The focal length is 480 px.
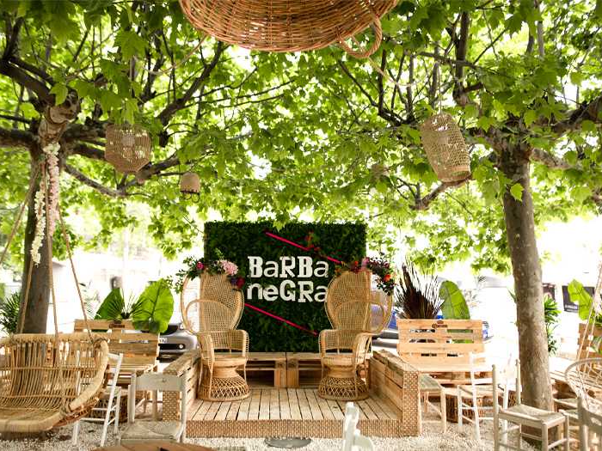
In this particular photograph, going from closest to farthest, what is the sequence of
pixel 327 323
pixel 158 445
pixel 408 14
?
pixel 158 445, pixel 408 14, pixel 327 323

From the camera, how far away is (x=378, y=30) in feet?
5.81

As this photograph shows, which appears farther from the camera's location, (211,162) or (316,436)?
(211,162)

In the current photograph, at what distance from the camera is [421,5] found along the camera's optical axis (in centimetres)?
299

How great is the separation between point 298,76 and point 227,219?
3.32 m

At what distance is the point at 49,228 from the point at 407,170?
299 cm

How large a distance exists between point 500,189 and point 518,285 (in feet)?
3.90

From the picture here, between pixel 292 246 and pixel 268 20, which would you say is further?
pixel 292 246

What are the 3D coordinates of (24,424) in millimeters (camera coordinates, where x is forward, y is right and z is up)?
(2627, -1554, -1121)

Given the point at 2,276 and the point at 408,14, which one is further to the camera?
the point at 2,276

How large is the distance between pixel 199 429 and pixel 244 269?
2950 millimetres

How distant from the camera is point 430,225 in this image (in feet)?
27.2

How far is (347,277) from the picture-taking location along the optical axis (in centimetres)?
681

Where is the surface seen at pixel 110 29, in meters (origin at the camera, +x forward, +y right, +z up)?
(5.06, -2.05, 2.11)

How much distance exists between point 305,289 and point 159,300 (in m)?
2.14

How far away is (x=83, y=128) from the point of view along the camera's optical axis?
457cm

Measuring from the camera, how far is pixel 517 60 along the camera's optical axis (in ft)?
11.7

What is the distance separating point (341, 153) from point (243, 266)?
338 cm

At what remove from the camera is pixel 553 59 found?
3252 mm

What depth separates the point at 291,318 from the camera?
23.3 feet

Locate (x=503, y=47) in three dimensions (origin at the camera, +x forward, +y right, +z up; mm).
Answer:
(6052, 2528, 2225)

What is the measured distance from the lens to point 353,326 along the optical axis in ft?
21.5

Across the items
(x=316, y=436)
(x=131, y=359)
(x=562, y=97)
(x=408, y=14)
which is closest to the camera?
(x=408, y=14)
